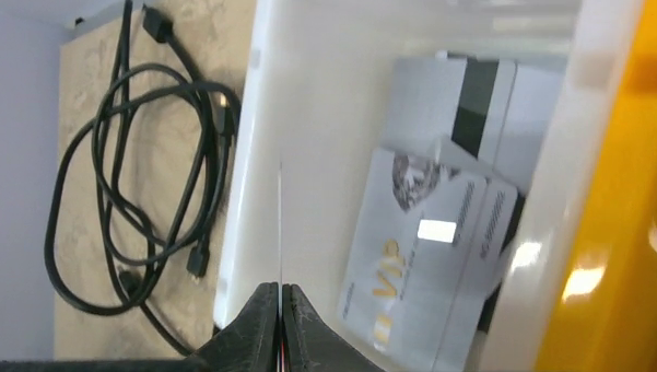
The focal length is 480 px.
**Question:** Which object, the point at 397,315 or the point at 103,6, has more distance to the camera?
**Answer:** point at 103,6

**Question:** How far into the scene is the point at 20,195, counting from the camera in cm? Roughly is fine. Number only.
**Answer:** 58

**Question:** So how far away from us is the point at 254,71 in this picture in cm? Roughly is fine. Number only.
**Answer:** 18

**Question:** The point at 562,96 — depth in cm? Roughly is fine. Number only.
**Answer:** 10

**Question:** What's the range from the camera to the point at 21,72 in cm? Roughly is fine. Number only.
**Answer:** 57

